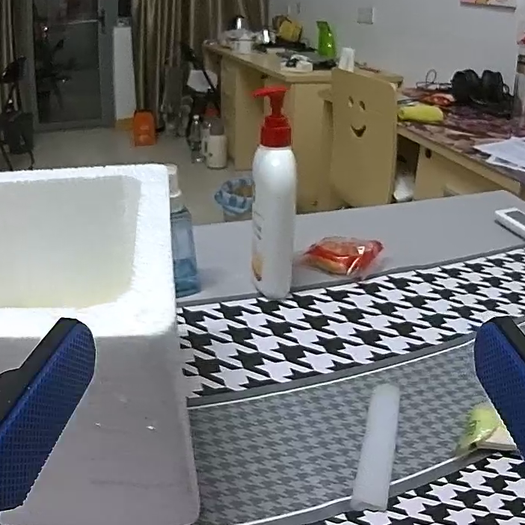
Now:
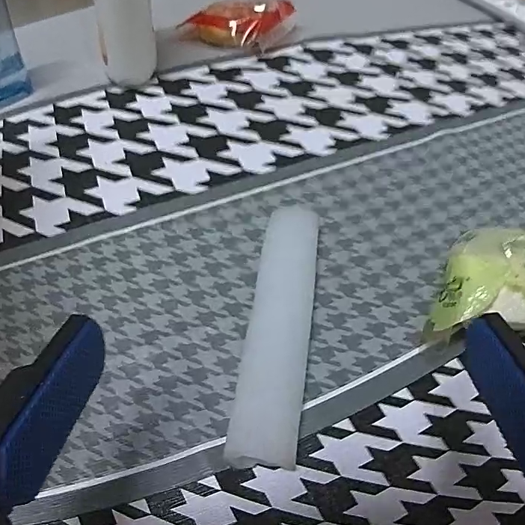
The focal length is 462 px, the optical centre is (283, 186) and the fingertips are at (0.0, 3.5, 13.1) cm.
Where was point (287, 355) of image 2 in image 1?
[383, 457]
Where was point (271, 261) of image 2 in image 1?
[375, 412]
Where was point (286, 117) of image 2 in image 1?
[378, 329]
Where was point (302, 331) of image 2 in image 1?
[391, 447]
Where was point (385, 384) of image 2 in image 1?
[433, 475]
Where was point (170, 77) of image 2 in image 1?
[300, 294]
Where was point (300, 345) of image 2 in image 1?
[390, 454]
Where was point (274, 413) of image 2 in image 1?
[377, 484]
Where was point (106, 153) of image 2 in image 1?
[265, 343]
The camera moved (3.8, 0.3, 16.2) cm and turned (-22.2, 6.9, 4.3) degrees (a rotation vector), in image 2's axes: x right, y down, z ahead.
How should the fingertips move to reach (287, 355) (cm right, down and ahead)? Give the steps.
Same point in image 1: (383, 457)
Lens distortion: too large to triangulate
Depth by eye ≈ 15.2 cm
Right of the camera ≈ 0.1 cm
Down from the camera ≈ 5.8 cm
From the fingertips = (right, down, depth) − fingertips = (0.1, 5.8, 15.2) − (0.0, 3.5, 13.1) = (0.1, 2.3, 2.1) cm
Between the fingers? no
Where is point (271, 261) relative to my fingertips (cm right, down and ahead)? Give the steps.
Same point in image 1: (375, 412)
Lens distortion: too large to triangulate
Depth by eye ≈ 18.0 cm
Right of the camera = (x − centre x) × depth ÷ focal length = (271 − 283) × 18.0 ÷ 462 = -0.5 cm
Down from the camera = (y − centre y) × depth ÷ focal length = (261 − 186) × 18.0 ÷ 462 = 2.9 cm
From the fingertips = (right, down, depth) − fingertips = (-0.5, 2.9, 18.0) − (0.0, 3.5, 13.1) = (-0.5, -0.6, 4.9) cm
Between the fingers? no
